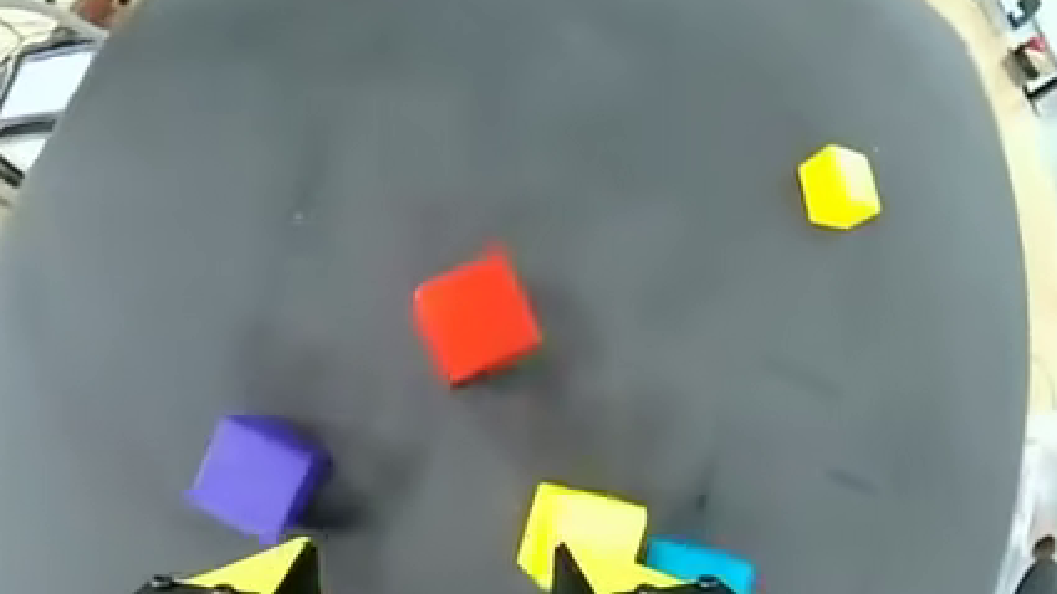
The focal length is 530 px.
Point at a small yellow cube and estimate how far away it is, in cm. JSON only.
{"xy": [600, 525], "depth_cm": 15.1}
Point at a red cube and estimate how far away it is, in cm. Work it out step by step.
Pixel: (473, 311)
Opposite edges: (451, 268), (498, 367)
Apparent span = sqrt((498 - 451)**2 + (367 - 268)**2) = 110 px
Actual span ~ 3.3 cm
Distance = focal length * actual span / apparent span = 530 * 3.3 / 110 = 15.9 cm
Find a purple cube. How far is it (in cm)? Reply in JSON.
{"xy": [257, 475], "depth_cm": 14.4}
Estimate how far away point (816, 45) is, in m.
0.23
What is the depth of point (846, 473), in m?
0.19
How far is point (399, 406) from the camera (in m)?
0.18
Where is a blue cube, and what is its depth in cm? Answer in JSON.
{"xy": [677, 560], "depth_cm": 16.4}
